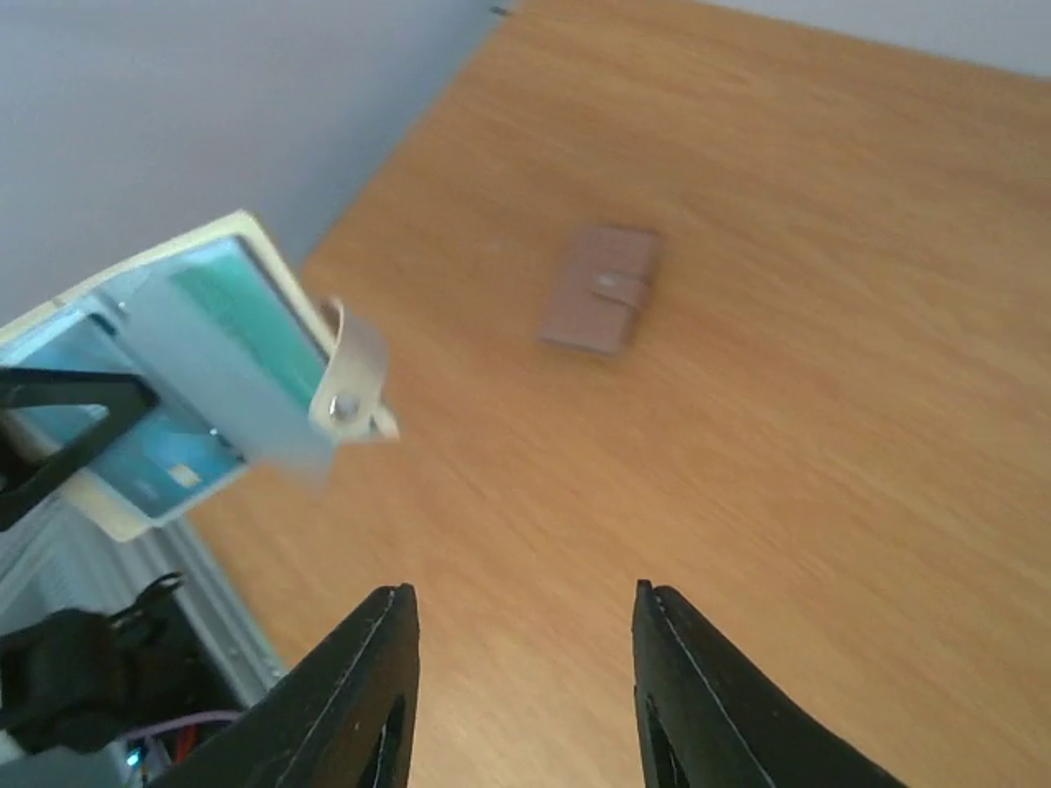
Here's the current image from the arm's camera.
the mauve-brown pouch seen at <600, 294> width, estimated: 7.4 centimeters
